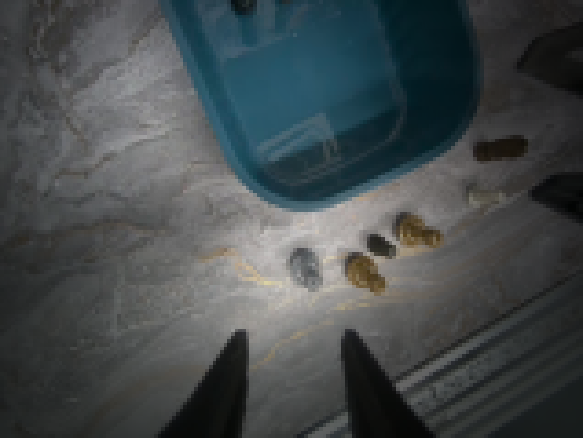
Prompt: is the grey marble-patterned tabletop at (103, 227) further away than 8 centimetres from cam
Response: Yes

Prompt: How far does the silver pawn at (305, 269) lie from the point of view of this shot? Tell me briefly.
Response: Looks like 19.0 centimetres.

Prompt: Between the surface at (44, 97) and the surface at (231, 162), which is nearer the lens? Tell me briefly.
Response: the surface at (231, 162)

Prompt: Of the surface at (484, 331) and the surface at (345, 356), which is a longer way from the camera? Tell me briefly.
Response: It would be the surface at (484, 331).

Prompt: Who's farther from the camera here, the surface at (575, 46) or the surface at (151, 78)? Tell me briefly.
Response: Farther: the surface at (151, 78)

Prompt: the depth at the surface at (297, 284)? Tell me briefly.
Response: Looks like 20.9 centimetres.

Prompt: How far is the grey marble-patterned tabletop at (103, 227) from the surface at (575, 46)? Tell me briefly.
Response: approx 30.8 centimetres

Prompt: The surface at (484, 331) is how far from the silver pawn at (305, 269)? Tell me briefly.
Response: Best guess: 18.8 centimetres.

